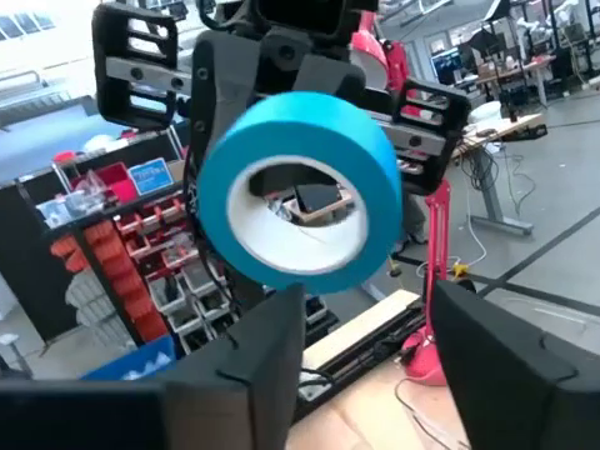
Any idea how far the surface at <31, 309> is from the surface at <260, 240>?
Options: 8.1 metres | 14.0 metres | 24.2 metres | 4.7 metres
4.7 metres
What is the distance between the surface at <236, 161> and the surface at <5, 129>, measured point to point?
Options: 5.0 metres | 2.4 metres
5.0 metres
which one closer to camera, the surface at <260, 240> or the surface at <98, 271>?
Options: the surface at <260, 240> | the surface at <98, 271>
the surface at <260, 240>
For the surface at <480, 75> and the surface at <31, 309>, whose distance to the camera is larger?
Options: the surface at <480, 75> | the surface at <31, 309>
the surface at <480, 75>
